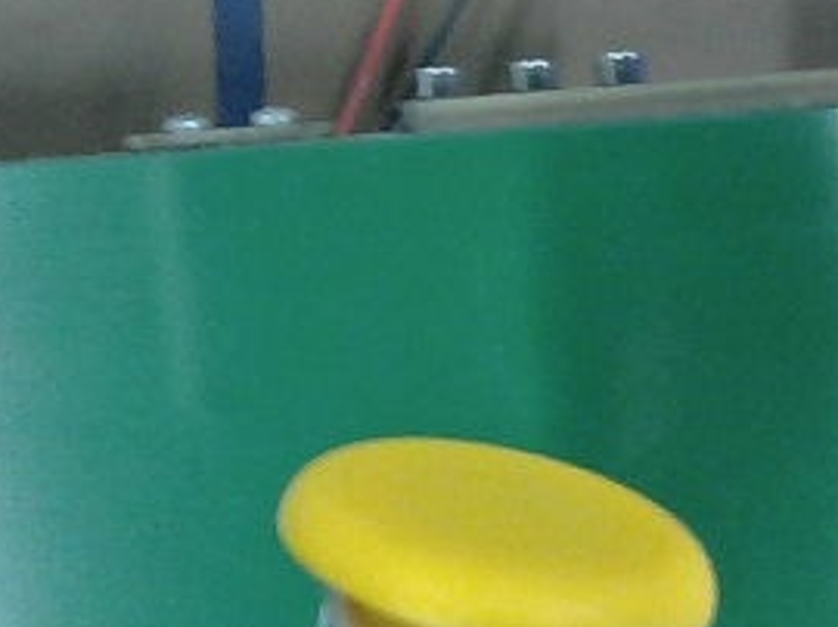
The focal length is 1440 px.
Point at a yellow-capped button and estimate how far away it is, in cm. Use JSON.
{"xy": [488, 566], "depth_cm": 13.5}
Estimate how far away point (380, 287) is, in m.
0.229
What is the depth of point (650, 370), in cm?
22.9
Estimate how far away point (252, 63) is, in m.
0.295
